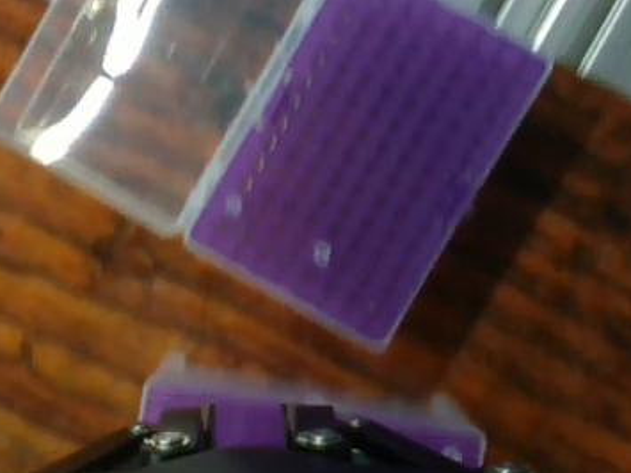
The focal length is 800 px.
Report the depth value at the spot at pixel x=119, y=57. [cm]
about 31.6 centimeters
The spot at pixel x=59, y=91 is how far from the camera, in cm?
about 31.5 centimeters
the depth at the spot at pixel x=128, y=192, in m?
about 0.322 meters
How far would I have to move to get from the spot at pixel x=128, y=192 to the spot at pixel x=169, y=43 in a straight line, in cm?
about 6.3 centimeters
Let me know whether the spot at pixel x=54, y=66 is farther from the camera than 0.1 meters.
yep
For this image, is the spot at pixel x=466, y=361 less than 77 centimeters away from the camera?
yep
